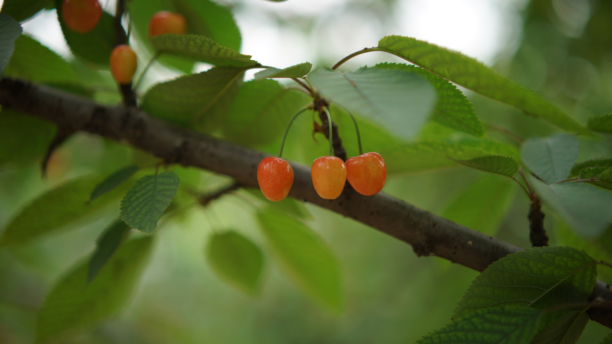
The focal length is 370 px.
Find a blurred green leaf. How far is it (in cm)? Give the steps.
Location: (479, 79)
Opposite edges: (384, 37), (589, 133)
Span in the image = sqrt((589 - 384)**2 + (133 - 37)**2) = 226 px
True span ~ 8.3 cm
Distance = focal length * true span / span in the image = 370 * 8.3 / 226 = 13.6 cm
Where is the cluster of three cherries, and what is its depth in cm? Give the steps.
Location: (324, 173)
Opposite edges: (257, 176), (385, 170)
Span in the image = sqrt((385 - 257)**2 + (176 - 170)**2) = 128 px
True span ~ 5.2 cm
Distance = focal length * true span / span in the image = 370 * 5.2 / 128 = 15.0 cm
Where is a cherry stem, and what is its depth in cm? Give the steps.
Location: (287, 130)
Opposite edges: (278, 156), (304, 107)
Span in the image = sqrt((304 - 278)**2 + (156 - 107)**2) = 55 px
True span ~ 2.5 cm
Distance = focal length * true span / span in the image = 370 * 2.5 / 55 = 16.8 cm
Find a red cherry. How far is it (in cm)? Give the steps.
Location: (275, 178)
Opposite edges: (271, 156), (278, 201)
Span in the image = sqrt((278 - 271)**2 + (201 - 156)**2) = 46 px
True span ~ 1.9 cm
Distance = focal length * true span / span in the image = 370 * 1.9 / 46 = 15.3 cm
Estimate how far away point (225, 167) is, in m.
0.196
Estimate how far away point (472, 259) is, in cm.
16.1
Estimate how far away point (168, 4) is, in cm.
22.5
